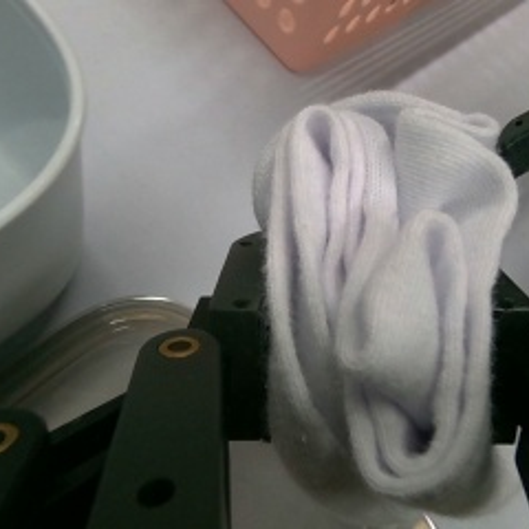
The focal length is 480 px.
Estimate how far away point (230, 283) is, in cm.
8.6
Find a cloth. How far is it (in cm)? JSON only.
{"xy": [384, 186], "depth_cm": 8.0}
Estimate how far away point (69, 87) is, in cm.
9.3
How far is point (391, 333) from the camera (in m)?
0.07
